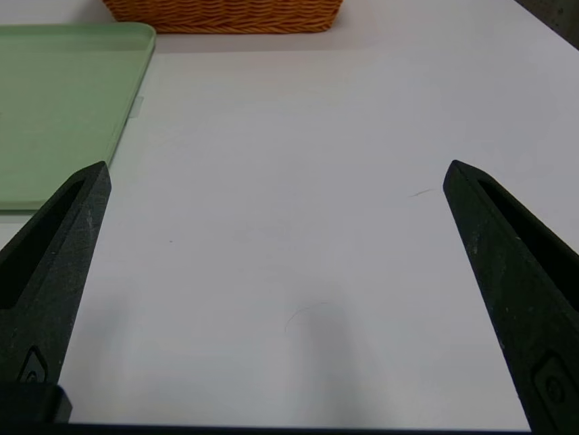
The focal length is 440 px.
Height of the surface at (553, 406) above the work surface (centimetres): 11.0
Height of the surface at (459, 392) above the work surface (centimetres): 0.0
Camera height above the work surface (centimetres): 18.6
